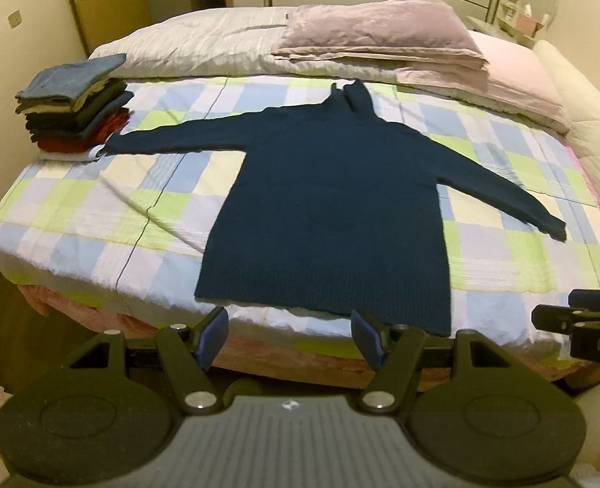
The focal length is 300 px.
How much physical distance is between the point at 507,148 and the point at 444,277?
631mm

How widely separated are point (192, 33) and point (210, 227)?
3.127ft

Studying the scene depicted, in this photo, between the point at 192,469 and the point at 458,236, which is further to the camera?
the point at 458,236

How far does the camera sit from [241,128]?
752 mm

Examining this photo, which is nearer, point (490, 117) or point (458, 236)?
point (458, 236)

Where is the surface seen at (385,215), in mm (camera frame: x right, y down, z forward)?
(177, -59, 595)

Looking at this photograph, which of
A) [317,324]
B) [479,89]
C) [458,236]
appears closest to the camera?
[317,324]

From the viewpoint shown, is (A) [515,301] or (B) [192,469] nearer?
(B) [192,469]

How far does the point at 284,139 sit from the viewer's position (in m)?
0.721

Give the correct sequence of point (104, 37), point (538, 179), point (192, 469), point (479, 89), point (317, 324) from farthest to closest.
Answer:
point (104, 37)
point (479, 89)
point (538, 179)
point (317, 324)
point (192, 469)

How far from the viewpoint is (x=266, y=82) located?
912 mm

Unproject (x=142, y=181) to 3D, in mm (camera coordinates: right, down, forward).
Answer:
(-379, -150, 638)

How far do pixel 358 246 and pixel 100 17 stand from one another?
2.420 metres

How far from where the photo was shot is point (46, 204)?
57.0cm

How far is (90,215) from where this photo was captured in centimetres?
56.6

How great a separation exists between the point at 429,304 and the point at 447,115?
71.0 centimetres

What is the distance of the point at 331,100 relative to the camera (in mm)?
824

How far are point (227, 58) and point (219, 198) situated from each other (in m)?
0.631

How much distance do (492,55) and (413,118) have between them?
0.522m

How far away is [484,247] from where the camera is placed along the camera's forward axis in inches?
22.22

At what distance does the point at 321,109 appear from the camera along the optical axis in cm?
80.8

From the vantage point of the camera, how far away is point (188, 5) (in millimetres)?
2484

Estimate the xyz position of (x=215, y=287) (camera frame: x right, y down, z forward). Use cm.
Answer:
(-14.5, 7.5, 49.4)
